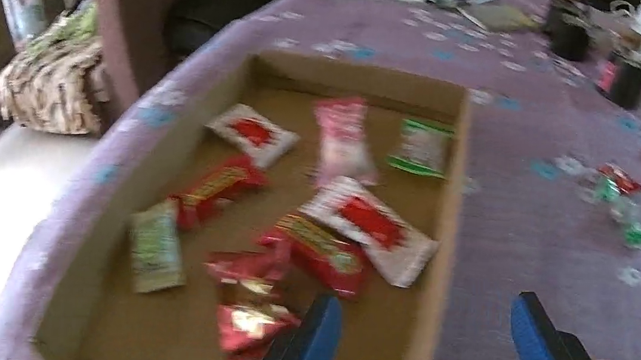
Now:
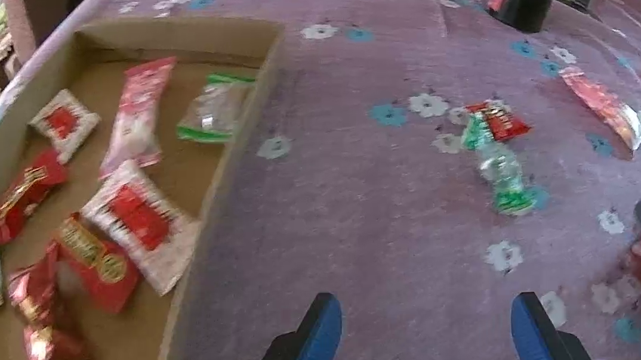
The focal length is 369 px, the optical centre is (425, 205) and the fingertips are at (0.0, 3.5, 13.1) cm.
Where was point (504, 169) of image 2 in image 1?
[630, 216]
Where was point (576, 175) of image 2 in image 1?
out of view
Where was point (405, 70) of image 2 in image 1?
[550, 136]
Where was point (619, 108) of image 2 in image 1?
out of view
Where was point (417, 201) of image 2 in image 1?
[572, 234]
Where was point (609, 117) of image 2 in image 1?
out of view
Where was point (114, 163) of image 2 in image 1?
[330, 177]
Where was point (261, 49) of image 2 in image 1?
[451, 107]
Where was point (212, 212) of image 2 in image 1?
[454, 225]
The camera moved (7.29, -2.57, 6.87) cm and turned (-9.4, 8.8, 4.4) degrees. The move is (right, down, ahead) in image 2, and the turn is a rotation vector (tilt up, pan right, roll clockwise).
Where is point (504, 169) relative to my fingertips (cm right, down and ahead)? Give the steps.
Match in image 1: (630, 216)
Lens distortion: too large to triangulate
Estimated depth ≈ 20.7 cm
Right of the camera = (x - centre x) × depth / focal length = (504 - 425) × 20.7 / 369 = 4.4 cm
Down from the camera = (y - centre y) × depth / focal length = (169 - 205) × 20.7 / 369 = -2.0 cm
From the fingertips = (right, down, depth) - fingertips = (4.4, -2.0, 20.7) - (0.0, 3.5, 13.1) = (4.4, -5.5, 7.6) cm
Would closing now pinch that exact spot? no
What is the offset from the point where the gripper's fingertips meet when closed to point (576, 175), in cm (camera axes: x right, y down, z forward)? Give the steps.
Match in image 1: out of view, so can't triangulate
Estimated depth ≈ 23.8 cm
Right of the camera ≈ 10.3 cm
Down from the camera ≈ -2.0 cm
From the fingertips = (right, down, depth) - fingertips = (10.3, -2.0, 23.8) - (0.0, 3.5, 13.1) = (10.3, -5.5, 10.7) cm
Would closing now pinch that exact spot? no
